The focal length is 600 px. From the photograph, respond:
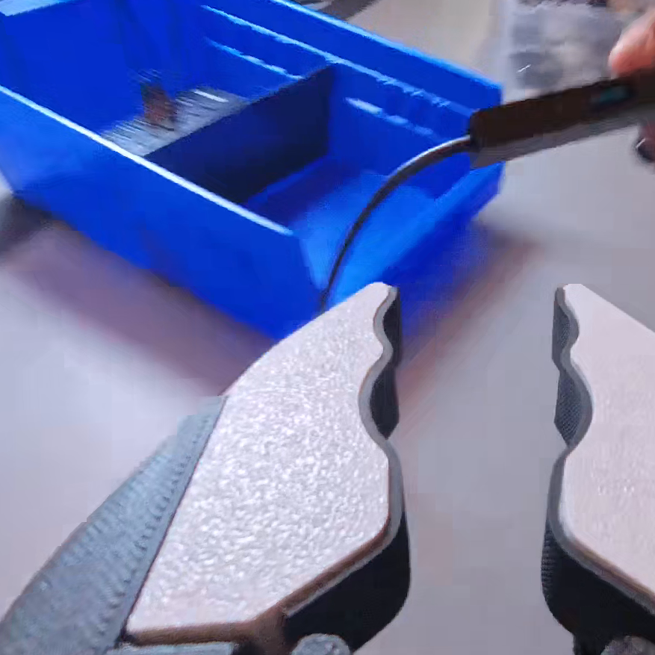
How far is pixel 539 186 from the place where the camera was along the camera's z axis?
1.607 ft

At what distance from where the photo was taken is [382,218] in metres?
0.455

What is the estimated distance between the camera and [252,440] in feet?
0.297

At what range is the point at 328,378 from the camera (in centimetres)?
10.0

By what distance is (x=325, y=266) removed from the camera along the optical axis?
1.384ft

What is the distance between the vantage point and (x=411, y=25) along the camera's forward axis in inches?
31.70
